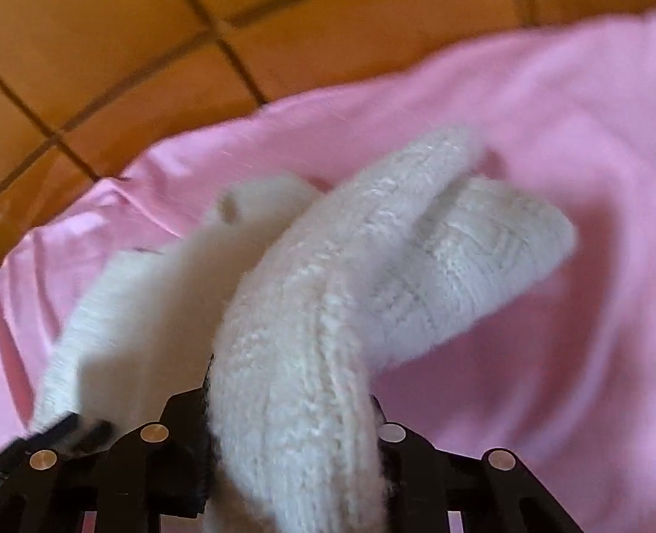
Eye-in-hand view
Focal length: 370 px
Prompt: Estimate the camera's range to the point at 329,77. Measure in metres. Format: JSON
Response: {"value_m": 0.459}

Prompt: Say the depth of the point at 292,504. Measure in metres. Format: JSON
Response: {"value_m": 0.067}

Prompt: The point at 5,370 — depth? Measure in metres. Format: JSON
Response: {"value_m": 0.447}

Prompt: Could you estimate how far the point at 371,137 is from the camera? Measure in metres. Format: JSON
Response: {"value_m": 0.350}

